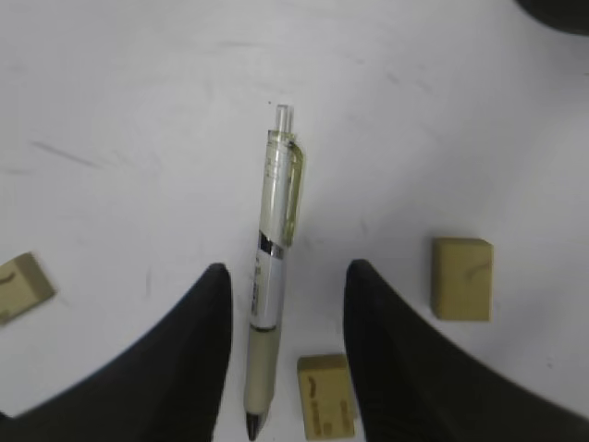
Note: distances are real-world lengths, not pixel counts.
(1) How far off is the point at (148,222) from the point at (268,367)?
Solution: About 8.5 cm, straight-line.
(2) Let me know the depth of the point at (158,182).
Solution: Approximately 20.1 cm.
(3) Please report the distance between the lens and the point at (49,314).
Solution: Roughly 21.1 cm.
